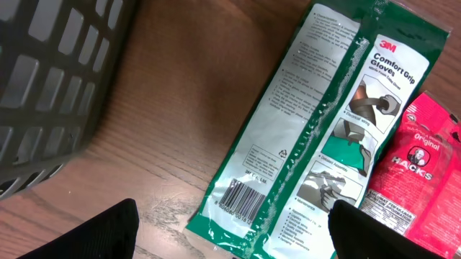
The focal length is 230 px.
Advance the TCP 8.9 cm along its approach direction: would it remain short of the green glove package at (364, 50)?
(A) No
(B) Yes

(B)

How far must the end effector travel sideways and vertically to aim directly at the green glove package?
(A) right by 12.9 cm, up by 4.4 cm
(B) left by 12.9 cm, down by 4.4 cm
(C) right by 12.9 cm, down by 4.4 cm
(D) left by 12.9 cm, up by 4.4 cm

(A)

